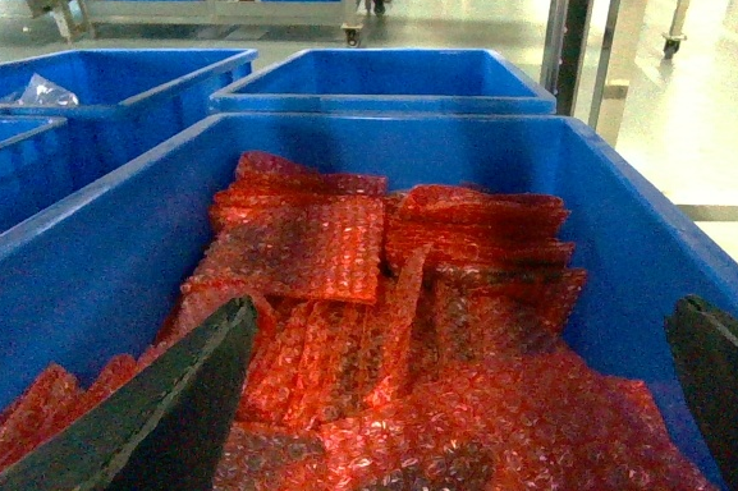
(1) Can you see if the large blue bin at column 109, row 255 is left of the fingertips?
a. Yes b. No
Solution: a
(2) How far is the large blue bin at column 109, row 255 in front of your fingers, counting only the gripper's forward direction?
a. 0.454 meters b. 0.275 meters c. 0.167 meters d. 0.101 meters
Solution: c
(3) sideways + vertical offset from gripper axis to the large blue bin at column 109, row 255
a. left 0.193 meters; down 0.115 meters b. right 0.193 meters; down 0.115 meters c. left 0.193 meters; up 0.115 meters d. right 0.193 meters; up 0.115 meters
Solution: a
